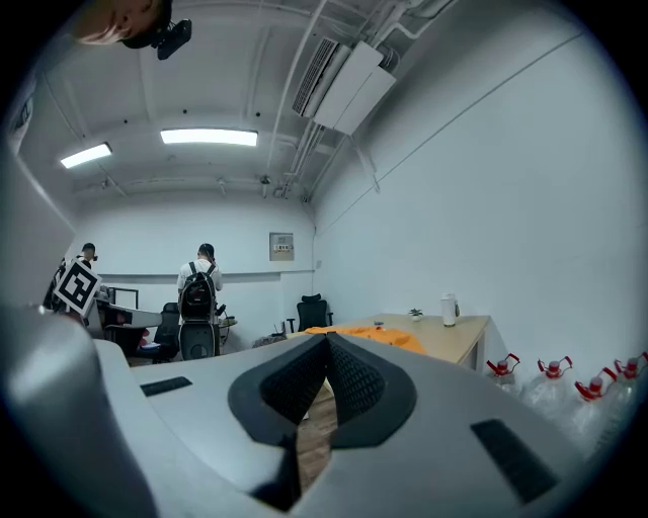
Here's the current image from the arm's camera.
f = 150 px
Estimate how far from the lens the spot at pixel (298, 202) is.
The camera's distance to the spot at pixel (298, 202) comes out to 10.1 feet.
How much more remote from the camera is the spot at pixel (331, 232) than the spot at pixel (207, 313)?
The offset in depth of the spot at pixel (331, 232) relative to the spot at pixel (207, 313) is 4.3 feet.
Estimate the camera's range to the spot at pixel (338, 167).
The spot at pixel (338, 167) has a depth from the camera of 7.3 feet.
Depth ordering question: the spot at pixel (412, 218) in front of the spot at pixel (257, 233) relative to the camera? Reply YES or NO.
YES
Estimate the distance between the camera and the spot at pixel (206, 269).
The camera sees the spot at pixel (206, 269) at a depth of 4.2 feet.
